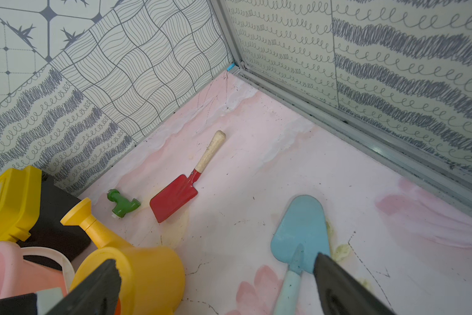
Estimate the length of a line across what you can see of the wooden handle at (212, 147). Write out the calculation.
Physical size ≈ 9.0 cm
Edges: (198, 171), (222, 132)
Apparent size = √((222 - 198)² + (171 - 132)²) = 46 px
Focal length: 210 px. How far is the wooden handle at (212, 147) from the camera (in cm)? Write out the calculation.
Depth = focal length · physical size / apparent size = 210 · 9.0 / 46 = 41.1 cm
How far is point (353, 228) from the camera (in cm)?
27.0
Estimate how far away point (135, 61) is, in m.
0.532
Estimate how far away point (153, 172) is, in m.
0.511
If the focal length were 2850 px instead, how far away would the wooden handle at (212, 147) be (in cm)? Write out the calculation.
Depth = focal length · physical size / apparent size = 2850 · 9.0 / 46 = 557.6 cm
